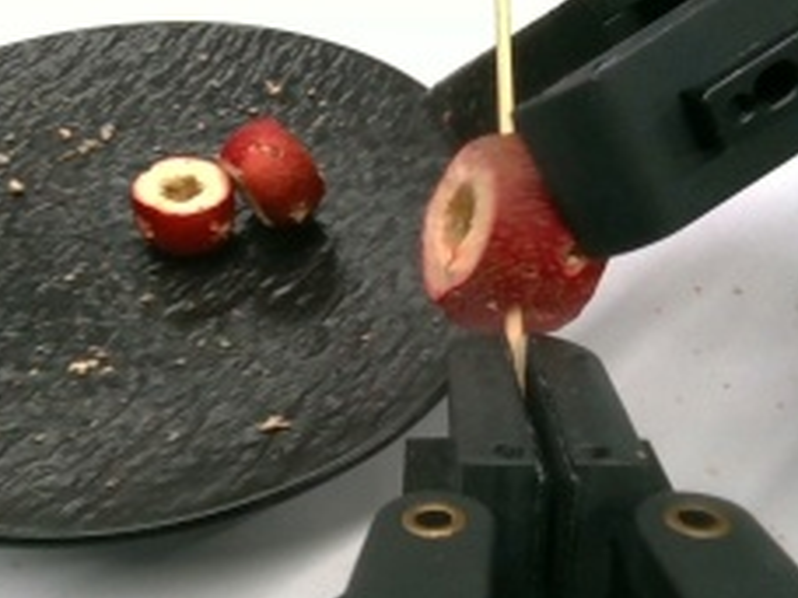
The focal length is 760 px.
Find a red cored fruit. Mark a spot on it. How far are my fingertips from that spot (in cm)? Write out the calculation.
Where the fingertips would meet: at (502, 407), depth ~ 11.4 cm
Red cored fruit: at (505, 264), depth ~ 9.1 cm
Forward = object depth - fingertip depth = 9.1 - 11.4 = -2.3 cm
Right of the fingertips ~ -0.2 cm
Down from the fingertips ~ -1.9 cm
Straight-line distance = sqrt(forward**2 + right**2 + down**2) = sqrt((-2.3)**2 + (-0.2)**2 + (-1.9)**2) = 3.0 cm
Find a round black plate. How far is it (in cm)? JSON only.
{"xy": [19, 382], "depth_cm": 18.6}
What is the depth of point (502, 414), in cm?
8.6
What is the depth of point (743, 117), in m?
0.099
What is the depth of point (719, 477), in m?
0.198
